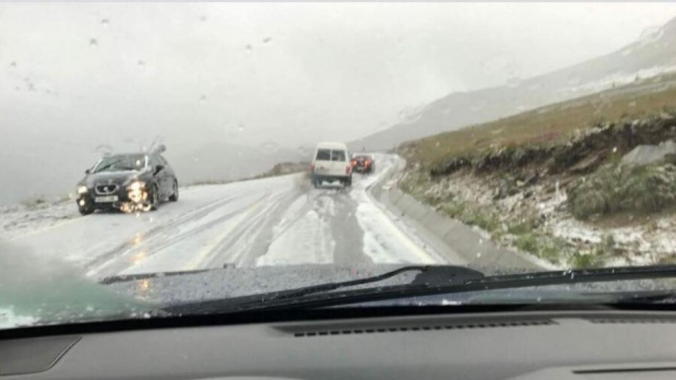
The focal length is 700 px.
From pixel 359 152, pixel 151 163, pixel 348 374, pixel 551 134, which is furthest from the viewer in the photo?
pixel 359 152

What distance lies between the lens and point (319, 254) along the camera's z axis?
1003 cm

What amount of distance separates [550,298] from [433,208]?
1298 cm

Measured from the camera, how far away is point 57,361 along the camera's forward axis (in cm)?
279

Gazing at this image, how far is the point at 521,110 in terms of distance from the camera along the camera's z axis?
20078 mm

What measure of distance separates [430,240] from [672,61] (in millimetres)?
9532

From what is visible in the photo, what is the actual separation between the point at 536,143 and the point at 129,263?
40.5 ft

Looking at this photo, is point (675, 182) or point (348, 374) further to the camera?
point (675, 182)

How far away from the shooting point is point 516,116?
68.6 feet

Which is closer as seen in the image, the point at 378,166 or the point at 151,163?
the point at 151,163

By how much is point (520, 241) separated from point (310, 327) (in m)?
8.37

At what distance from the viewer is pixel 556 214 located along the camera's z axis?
13.5 metres

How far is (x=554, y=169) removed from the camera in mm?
16625

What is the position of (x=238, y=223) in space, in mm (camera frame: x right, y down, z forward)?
(-1956, 650, 13688)

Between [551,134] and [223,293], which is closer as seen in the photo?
[223,293]

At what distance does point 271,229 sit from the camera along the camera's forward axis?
41.9 feet

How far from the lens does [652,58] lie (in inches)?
747

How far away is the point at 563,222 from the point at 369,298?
10373 mm

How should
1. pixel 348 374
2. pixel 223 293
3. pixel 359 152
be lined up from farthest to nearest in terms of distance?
1. pixel 359 152
2. pixel 223 293
3. pixel 348 374

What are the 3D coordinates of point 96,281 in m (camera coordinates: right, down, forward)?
(-1.49, 0.57, 4.31)

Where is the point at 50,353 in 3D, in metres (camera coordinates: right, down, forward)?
(-1.17, 0.67, 2.86)

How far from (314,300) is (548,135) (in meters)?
16.3

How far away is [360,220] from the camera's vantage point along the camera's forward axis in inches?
588
